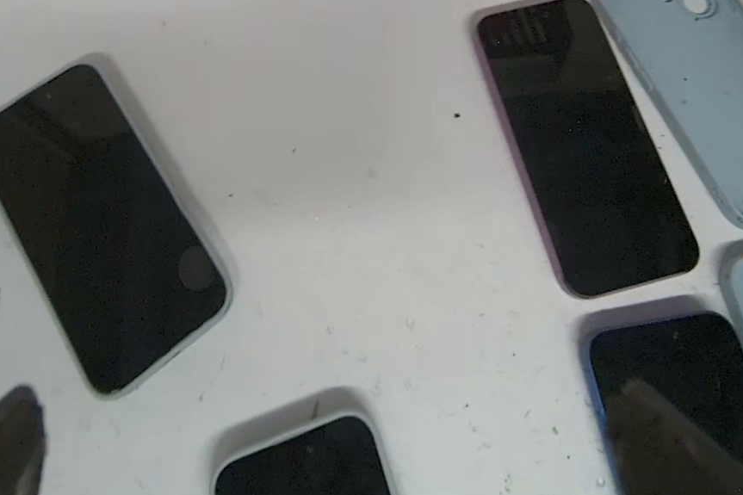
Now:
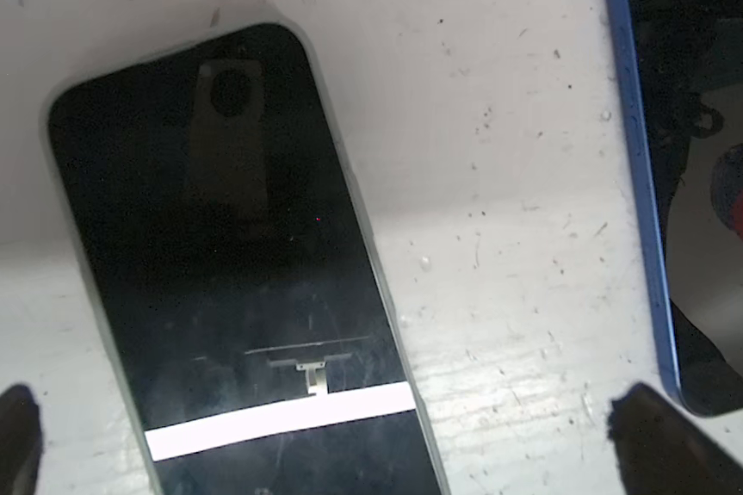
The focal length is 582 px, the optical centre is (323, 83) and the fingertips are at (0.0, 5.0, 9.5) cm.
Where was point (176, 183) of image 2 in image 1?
out of view
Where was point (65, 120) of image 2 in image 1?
[224, 486]
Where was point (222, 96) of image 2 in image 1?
[319, 468]
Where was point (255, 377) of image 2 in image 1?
out of view
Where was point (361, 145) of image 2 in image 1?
out of view
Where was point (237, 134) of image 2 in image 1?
out of view
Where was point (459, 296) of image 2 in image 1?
out of view
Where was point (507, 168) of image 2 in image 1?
out of view
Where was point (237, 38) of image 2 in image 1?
[328, 427]
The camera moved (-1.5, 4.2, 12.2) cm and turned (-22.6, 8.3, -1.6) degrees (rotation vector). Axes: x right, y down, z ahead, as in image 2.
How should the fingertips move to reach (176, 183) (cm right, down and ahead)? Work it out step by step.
Match in image 1: out of view, so can't triangulate
Estimated depth ≈ 15.3 cm
Right of the camera = (x - centre x) × depth / focal length = (176 - 323) × 15.3 / 582 = -3.9 cm
Down from the camera = (y - centre y) × depth / focal length = (183 - 83) × 15.3 / 582 = 2.6 cm
From the fingertips = (right, down, depth) - fingertips = (-3.9, 2.6, 15.3) - (0.0, 5.0, 9.5) = (-3.9, -2.4, 5.8) cm
Between the fingers? no
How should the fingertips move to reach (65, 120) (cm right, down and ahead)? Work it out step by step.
Match in image 1: (224, 486)
Lens distortion: small, but non-square pixels can throw off triangulation
Estimated depth ≈ 14.9 cm
Right of the camera = (x - centre x) × depth / focal length = (65 - 323) × 14.9 / 582 = -6.6 cm
Down from the camera = (y - centre y) × depth / focal length = (120 - 83) × 14.9 / 582 = 0.9 cm
From the fingertips = (right, down, depth) - fingertips = (-6.6, 0.9, 14.9) - (0.0, 5.0, 9.5) = (-6.6, -4.1, 5.4) cm
Between the fingers? no
